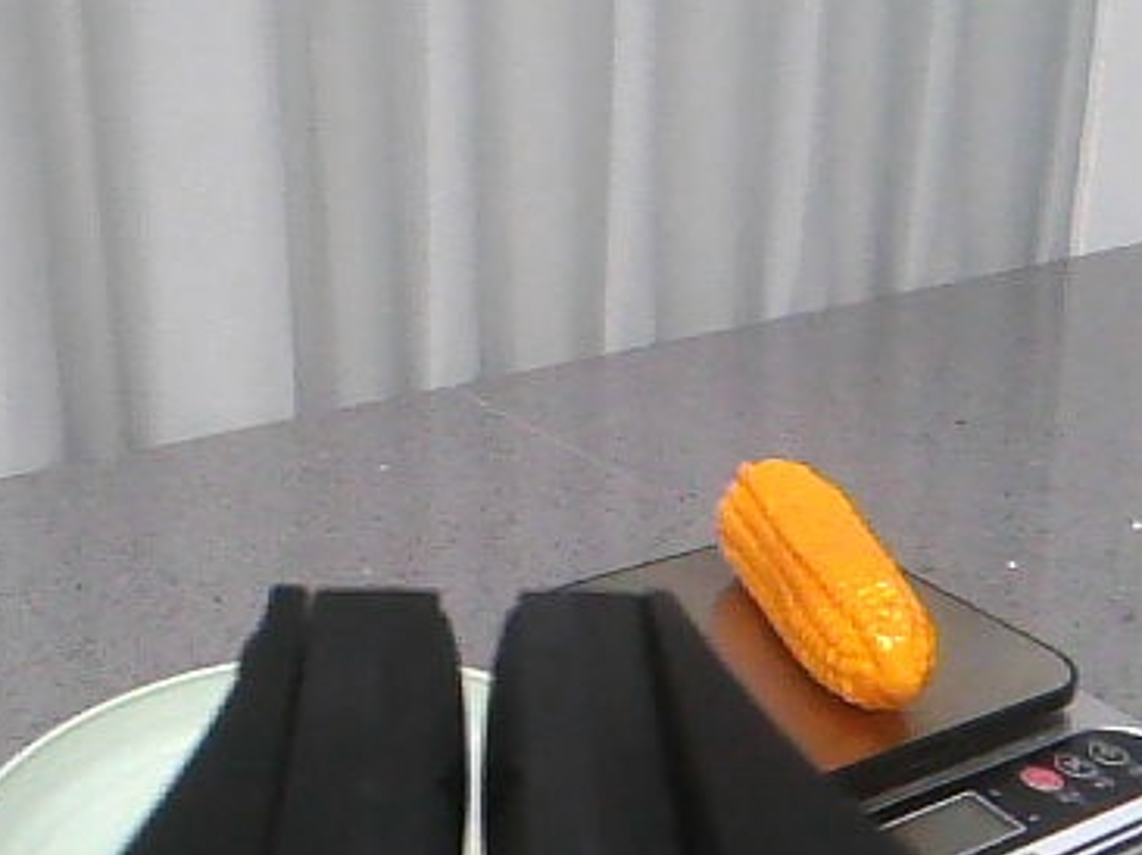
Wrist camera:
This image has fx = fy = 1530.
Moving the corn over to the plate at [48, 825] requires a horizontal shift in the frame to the left.
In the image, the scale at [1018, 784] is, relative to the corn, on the right.
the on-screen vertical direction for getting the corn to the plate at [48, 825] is down
